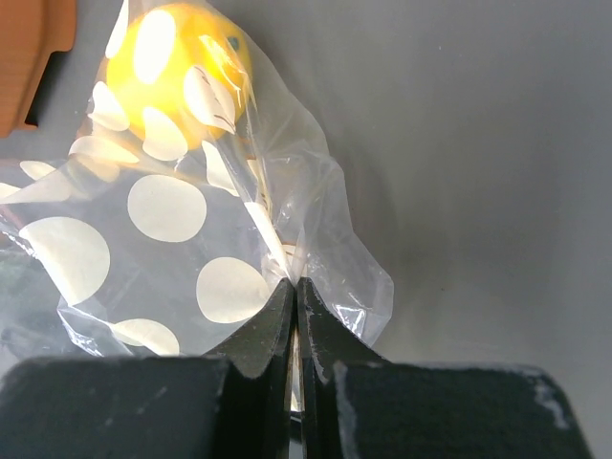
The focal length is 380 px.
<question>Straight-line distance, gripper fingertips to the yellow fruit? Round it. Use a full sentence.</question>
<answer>From the fingertips, the distance to the yellow fruit comes to 10 centimetres.</answer>
